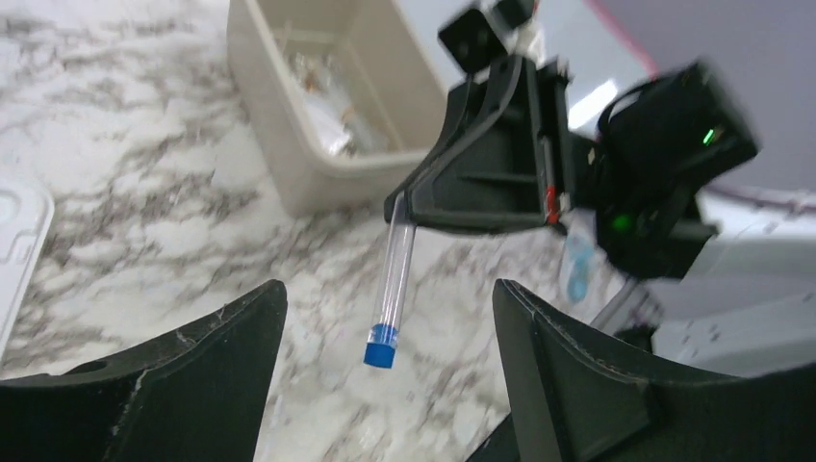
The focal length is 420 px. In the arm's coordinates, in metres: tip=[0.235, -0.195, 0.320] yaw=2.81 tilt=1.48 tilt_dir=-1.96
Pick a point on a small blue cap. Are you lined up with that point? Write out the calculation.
Small blue cap: pixel (378, 358)
Where the gripper would land if lowered straight down: (223, 422)
Offset right in the picture ≈ 0.012 m
Offset up in the picture ≈ -0.014 m (measured in the arm's xy plane; from this camera angle, the point appears above the landing spot)
Picture right, in the arm's axes = (cos(yaw), sin(yaw)) = (cos(2.81), sin(2.81)) = (-0.946, 0.326)
Picture up, in the arm's axes = (-sin(yaw), cos(yaw)) = (-0.326, -0.946)
Move = offset right × picture right + offset up × picture up = 0.012 × (-0.946, 0.326) + (-0.014) × (-0.326, -0.946) = (-0.007, 0.017) m
New position = tip + move = (0.235, -0.195) + (-0.007, 0.017) = (0.228, -0.178) m
Distance to move = √((-0.007)² + 0.017²) = 0.018 m
Lined up (within 0.02 m)? 0.018 < 0.02, so yes
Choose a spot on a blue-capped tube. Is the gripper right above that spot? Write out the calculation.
Blue-capped tube: pixel (383, 334)
Where the gripper would land if lowered straight down: (223, 422)
Offset right in the picture ≈ 0.011 m
Offset up in the picture ≈ -0.006 m (measured in the arm's xy plane; from this camera angle, the point appears above the landing spot)
Picture right, in the arm's axes = (cos(yaw), sin(yaw)) = (cos(2.81), sin(2.81)) = (-0.946, 0.326)
Picture up, in the arm's axes = (-sin(yaw), cos(yaw)) = (-0.326, -0.946)
Move = offset right × picture right + offset up × picture up = 0.011 × (-0.946, 0.326) + (-0.006) × (-0.326, -0.946) = (-0.008, 0.009) m
New position = tip + move = (0.235, -0.195) + (-0.008, 0.009) = (0.227, -0.186) m
Distance to move = √((-0.008)² + 0.009²) = 0.012 m
Lined up (within 0.02 m)? 0.012 < 0.02, so yes
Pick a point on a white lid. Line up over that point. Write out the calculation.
White lid: pixel (26, 201)
Where the gripper would land if lowered straight down: (223, 422)
Offset right in the picture ≈ -0.198 m
Offset up in the picture ≈ 0.154 m
Picture right, in the arm's axes = (cos(yaw), sin(yaw)) = (cos(2.81), sin(2.81)) = (-0.946, 0.326)
Picture up, in the arm's axes = (-sin(yaw), cos(yaw)) = (-0.326, -0.946)
Move = offset right × picture right + offset up × picture up = -0.198 × (-0.946, 0.326) + 0.154 × (-0.326, -0.946) = (0.137, -0.210) m
New position = tip + move = (0.235, -0.195) + (0.137, -0.210) = (0.372, -0.405) m
Distance to move = √(0.137² + (-0.210)²) = 0.251 m
Already lined up (within 0.02 m)? 0.251 ≥ 0.02, so no
